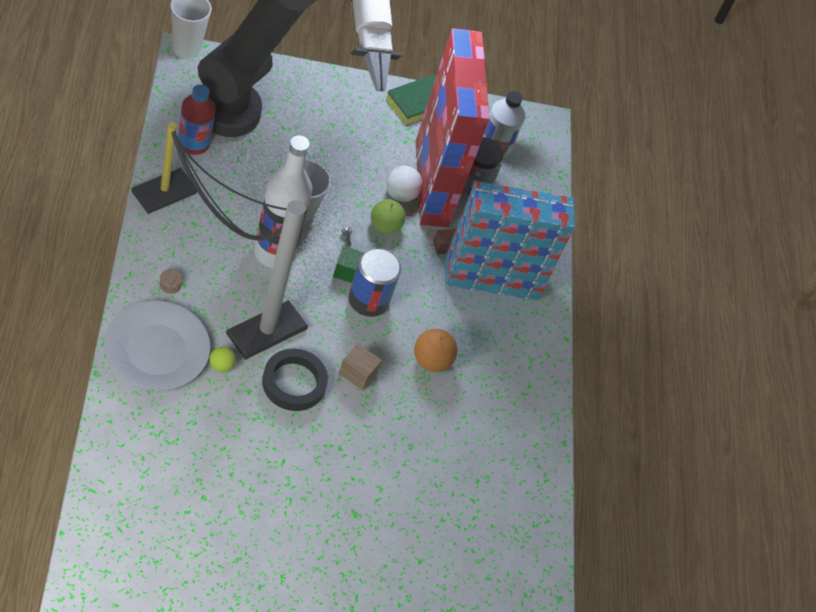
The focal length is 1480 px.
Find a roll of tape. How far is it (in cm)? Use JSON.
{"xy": [301, 360], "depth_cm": 250.2}
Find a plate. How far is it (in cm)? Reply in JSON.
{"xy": [156, 345], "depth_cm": 247.2}
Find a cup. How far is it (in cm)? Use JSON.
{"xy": [189, 25], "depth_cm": 275.7}
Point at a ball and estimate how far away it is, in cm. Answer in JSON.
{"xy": [222, 359], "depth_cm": 244.2}
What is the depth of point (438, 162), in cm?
261.4
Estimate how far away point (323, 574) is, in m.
2.310
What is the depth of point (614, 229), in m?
3.705
